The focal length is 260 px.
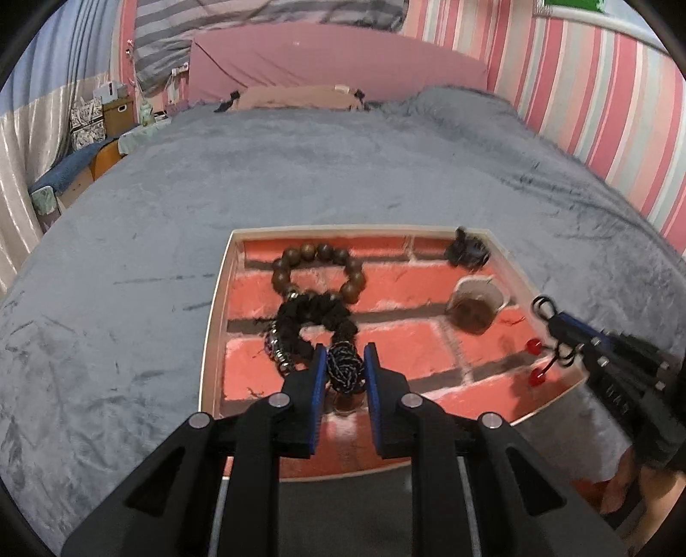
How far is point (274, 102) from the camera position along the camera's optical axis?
1068mm

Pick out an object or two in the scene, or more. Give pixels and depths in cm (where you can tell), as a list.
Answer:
- shallow tray (217, 291): 20.6 cm
- brown wooden bead bracelet (320, 268)
- round brown pendant (474, 306): 22.3 cm
- striped pink wall (600, 107)
- pink headboard (335, 60): 116.4 cm
- black beaded bracelet (315, 319)

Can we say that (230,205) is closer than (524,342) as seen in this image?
No

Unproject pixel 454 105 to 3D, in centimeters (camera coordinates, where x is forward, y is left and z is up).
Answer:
(103.3, -55.9, 88.7)

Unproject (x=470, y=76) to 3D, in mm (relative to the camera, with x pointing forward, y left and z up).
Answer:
(1254, -875, 1409)

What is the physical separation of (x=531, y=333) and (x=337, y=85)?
1.606 m

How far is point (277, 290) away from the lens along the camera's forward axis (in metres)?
0.251

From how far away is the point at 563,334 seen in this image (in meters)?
0.144

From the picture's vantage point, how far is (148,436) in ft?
0.437

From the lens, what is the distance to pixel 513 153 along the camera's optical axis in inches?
25.72

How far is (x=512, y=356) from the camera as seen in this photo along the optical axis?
223 millimetres

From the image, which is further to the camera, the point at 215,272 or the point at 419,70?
the point at 419,70

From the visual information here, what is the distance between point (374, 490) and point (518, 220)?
1.756 ft

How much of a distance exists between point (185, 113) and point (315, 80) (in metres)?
0.768

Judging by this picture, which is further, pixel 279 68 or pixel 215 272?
pixel 279 68

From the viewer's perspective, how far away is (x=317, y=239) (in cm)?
29.1

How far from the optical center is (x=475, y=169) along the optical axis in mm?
652

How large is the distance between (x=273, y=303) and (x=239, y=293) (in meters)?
0.038
